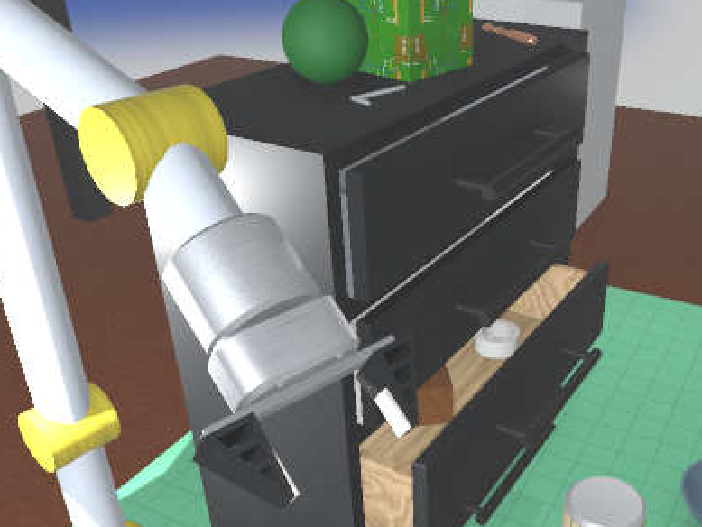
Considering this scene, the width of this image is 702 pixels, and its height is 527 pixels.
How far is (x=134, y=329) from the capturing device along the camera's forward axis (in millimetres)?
2815

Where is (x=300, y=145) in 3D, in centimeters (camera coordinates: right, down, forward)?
(-2.8, -6.9, 47.7)

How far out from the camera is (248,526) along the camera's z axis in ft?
2.222

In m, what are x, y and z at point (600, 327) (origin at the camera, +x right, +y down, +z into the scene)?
(0.269, 0.069, 0.832)

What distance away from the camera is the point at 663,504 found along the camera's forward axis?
76.6 centimetres

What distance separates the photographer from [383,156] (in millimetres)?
501

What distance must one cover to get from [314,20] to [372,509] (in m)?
0.359

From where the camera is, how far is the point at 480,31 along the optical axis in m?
0.756

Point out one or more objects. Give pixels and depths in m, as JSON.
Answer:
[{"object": "ball", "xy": [325, 38], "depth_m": 0.561}]

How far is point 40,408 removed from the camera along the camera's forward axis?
65.1cm

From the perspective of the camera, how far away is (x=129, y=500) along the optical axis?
2.756ft

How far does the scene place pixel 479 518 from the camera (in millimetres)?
692
